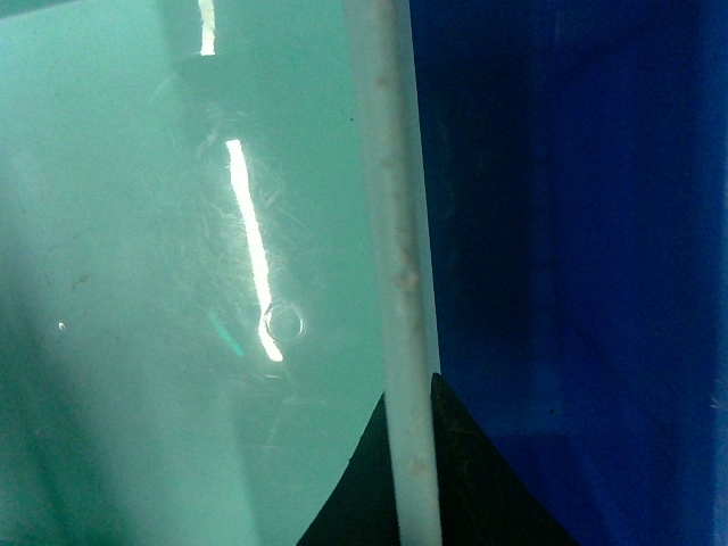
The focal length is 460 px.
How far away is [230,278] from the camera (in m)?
0.16

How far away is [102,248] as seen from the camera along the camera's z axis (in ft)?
0.55

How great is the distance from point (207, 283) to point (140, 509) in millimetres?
104

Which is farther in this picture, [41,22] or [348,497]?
[41,22]

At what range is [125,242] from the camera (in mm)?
164

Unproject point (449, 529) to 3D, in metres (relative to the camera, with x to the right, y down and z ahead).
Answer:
(0.012, 0.039, 0.071)

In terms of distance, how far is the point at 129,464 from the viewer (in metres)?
0.18

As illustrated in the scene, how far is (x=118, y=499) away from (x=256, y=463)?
0.212 ft

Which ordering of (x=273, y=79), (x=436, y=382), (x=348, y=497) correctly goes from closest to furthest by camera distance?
1. (x=348, y=497)
2. (x=436, y=382)
3. (x=273, y=79)

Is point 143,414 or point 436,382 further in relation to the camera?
point 143,414

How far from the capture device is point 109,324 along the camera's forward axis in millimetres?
171

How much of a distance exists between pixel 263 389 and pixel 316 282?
0.153ft

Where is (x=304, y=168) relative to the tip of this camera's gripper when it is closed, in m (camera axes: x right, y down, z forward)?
(-0.031, -0.060, 0.049)

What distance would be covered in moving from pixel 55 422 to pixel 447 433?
0.18m

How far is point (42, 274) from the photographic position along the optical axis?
170 millimetres

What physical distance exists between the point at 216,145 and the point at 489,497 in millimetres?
135

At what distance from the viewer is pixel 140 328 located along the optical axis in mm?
170

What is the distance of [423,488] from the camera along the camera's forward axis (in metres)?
0.07

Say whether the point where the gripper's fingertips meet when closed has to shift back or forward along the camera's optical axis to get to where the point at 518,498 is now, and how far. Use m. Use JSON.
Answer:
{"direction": "back", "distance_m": 0.034}

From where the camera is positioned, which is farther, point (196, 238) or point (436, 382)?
point (196, 238)

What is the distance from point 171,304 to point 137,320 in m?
0.02

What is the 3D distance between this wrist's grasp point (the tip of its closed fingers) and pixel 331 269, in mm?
64

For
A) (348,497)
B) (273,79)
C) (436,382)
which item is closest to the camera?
(348,497)

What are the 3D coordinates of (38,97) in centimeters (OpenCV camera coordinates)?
(-11.6, -6.5, 15.8)

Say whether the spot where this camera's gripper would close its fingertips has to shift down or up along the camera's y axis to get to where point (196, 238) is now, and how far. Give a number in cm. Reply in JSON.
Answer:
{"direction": "up", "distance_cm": 3.8}

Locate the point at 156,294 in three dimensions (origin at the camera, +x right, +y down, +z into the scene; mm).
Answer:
(-79, 4, 166)

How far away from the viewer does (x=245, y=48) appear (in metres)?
0.14
